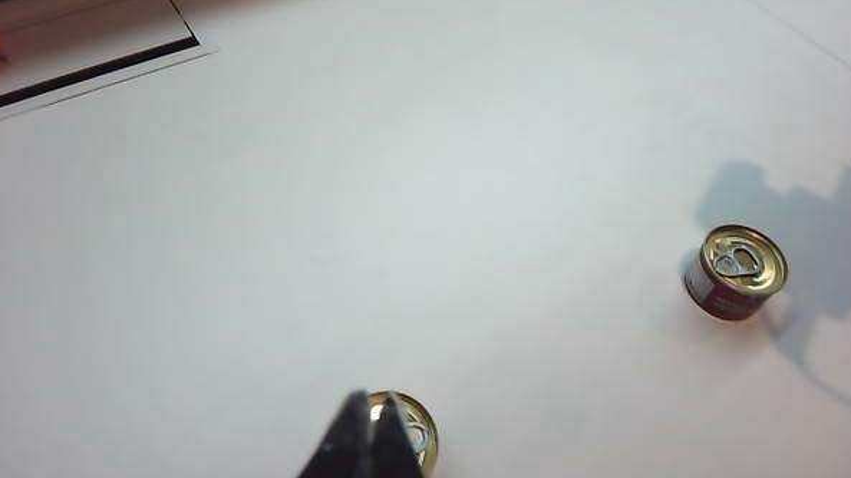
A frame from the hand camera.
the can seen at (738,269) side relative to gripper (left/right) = right
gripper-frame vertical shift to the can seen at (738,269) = down 19 cm
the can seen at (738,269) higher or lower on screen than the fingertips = higher
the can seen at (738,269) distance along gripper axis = 28 cm
